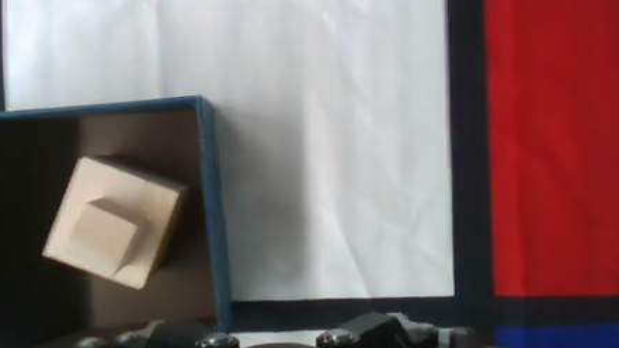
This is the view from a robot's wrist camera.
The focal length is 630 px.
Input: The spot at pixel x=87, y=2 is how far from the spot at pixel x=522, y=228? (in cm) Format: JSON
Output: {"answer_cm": 32.5}
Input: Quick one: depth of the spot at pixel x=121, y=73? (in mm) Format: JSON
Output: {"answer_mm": 414}
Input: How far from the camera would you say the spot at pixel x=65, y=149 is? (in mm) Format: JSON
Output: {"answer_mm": 413}
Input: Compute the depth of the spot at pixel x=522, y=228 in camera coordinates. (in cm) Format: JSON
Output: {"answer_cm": 43.1}
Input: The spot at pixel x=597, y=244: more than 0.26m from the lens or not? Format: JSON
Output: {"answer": true}
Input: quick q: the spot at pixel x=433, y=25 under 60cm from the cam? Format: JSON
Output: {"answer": true}
